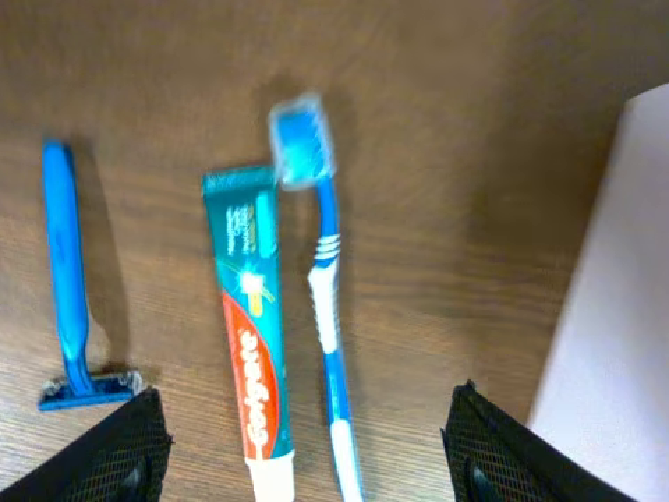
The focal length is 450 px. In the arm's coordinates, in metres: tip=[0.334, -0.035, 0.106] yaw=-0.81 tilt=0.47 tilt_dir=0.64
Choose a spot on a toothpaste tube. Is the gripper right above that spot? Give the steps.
Toothpaste tube: at (251, 354)
Spot straight below the gripper: (293, 327)
Offset right in the image ≈ -0.018 m
Offset up in the image ≈ -0.009 m
Image right, in the arm's axes = (cos(yaw), sin(yaw)) = (cos(-0.81), sin(-0.81)) = (0.689, -0.724)
Image up, in the arm's axes = (-sin(yaw), cos(yaw)) = (0.724, 0.689)
Move = offset right × image right + offset up × image up = -0.018 × (0.689, -0.724) + (-0.009) × (0.724, 0.689) = (-0.019, 0.007) m
New position = tip + move = (0.334, -0.035) + (-0.019, 0.007) = (0.315, -0.028) m
Distance to move = √((-0.019)² + 0.007²) = 0.02025 m
Lined up (within 0.02 m)? 0.02025 ≥ 0.02, so no
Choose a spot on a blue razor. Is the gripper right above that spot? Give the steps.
Blue razor: at (66, 285)
Spot straight below the gripper: (293, 327)
Offset right in the image ≈ -0.095 m
Offset up in the image ≈ 0.020 m
Image right, in the arm's axes = (cos(yaw), sin(yaw)) = (cos(-0.81), sin(-0.81)) = (0.689, -0.724)
Image up, in the arm's axes = (-sin(yaw), cos(yaw)) = (0.724, 0.689)
Move = offset right × image right + offset up × image up = -0.095 × (0.689, -0.724) + 0.020 × (0.724, 0.689) = (-0.051, 0.083) m
New position = tip + move = (0.334, -0.035) + (-0.051, 0.083) = (0.283, 0.048) m
Distance to move = √((-0.051)² + 0.083²) = 0.097 m
Lined up (within 0.02 m)? 0.097 ≥ 0.02, so no
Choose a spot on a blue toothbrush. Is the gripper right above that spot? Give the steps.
Blue toothbrush: at (324, 279)
Spot straight below the gripper: (293, 327)
Offset right in the image ≈ 0.012 m
Offset up in the image ≈ 0.023 m
Image right, in the arm's axes = (cos(yaw), sin(yaw)) = (cos(-0.81), sin(-0.81)) = (0.689, -0.724)
Image up, in the arm's axes = (-sin(yaw), cos(yaw)) = (0.724, 0.689)
Move = offset right × image right + offset up × image up = 0.012 × (0.689, -0.724) + 0.023 × (0.724, 0.689) = (0.025, 0.007) m
New position = tip + move = (0.334, -0.035) + (0.025, 0.007) = (0.359, -0.028) m
Distance to move = √(0.025² + 0.007²) = 0.026 m
Lined up (within 0.02 m)? 0.026 ≥ 0.02, so no
